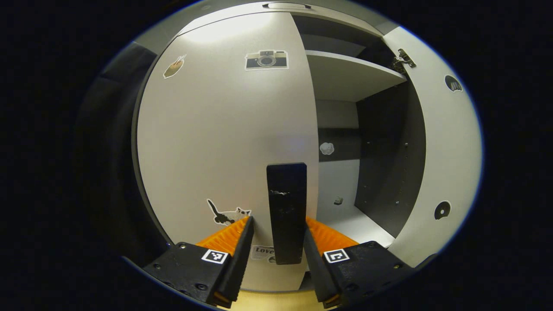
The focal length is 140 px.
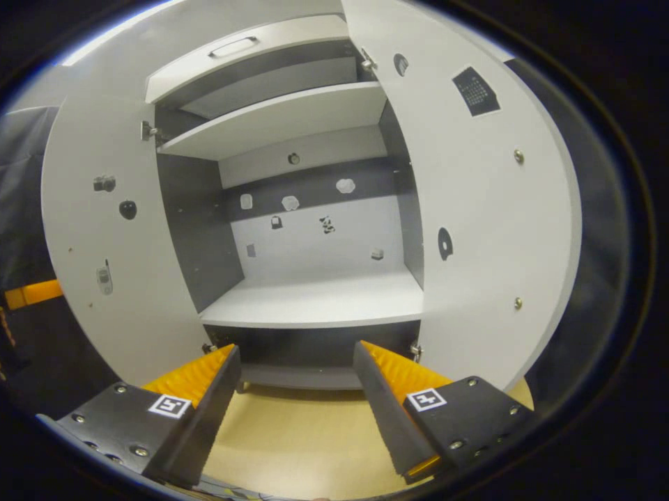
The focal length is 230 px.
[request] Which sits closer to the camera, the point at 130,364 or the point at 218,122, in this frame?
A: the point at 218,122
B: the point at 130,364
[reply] B
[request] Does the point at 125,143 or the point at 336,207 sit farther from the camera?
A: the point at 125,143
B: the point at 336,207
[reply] B
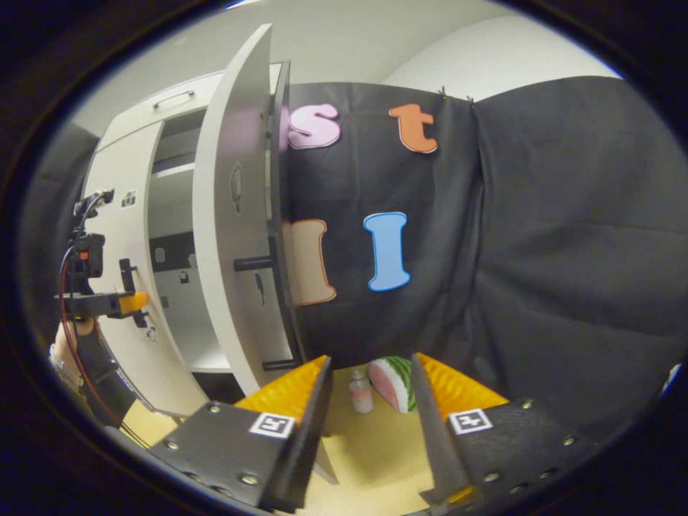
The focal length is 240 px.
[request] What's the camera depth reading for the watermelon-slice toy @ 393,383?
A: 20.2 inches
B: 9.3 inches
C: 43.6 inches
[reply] A
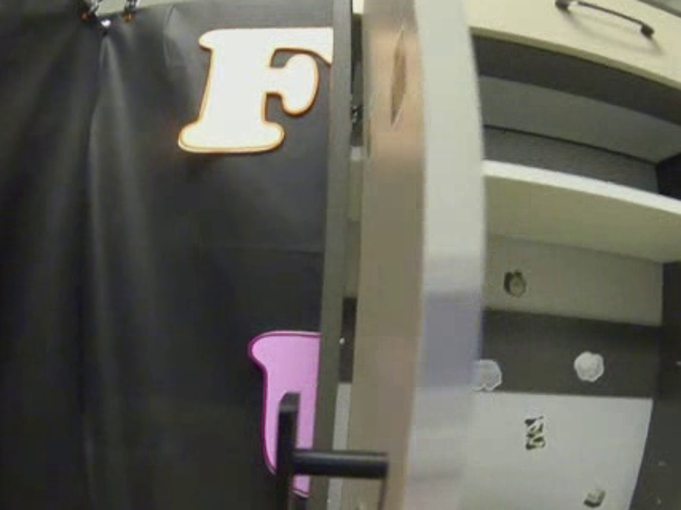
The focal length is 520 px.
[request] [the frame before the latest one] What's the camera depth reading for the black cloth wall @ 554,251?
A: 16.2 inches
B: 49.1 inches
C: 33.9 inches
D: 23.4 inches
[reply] A
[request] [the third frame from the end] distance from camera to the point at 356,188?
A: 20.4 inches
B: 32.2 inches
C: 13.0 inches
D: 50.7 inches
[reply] A
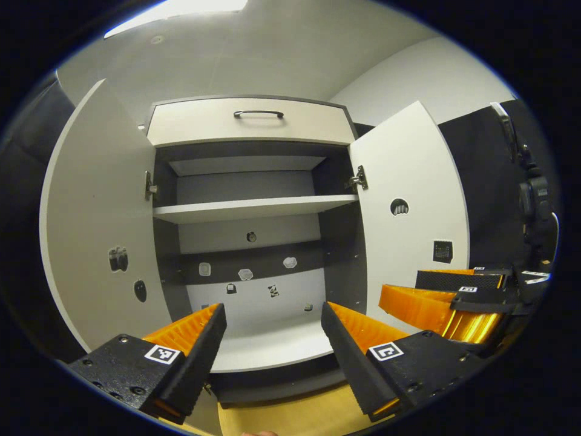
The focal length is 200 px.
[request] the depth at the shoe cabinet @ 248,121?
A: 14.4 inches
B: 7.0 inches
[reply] A
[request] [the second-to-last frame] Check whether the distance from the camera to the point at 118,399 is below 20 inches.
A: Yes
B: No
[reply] B
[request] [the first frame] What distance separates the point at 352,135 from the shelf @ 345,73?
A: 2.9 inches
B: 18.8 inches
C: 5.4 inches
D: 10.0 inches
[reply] D
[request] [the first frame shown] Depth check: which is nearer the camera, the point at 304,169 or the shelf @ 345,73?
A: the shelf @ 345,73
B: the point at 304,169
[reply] B
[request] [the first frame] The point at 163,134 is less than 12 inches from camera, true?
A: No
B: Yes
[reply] B
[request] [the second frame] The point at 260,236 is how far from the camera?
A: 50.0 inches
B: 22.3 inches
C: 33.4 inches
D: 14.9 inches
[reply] B
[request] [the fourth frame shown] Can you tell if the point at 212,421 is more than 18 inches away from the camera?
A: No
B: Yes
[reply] B
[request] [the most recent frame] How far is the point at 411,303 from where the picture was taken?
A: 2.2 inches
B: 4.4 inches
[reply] B
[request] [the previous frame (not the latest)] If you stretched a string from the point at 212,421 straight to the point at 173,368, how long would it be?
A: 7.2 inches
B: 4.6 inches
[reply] B
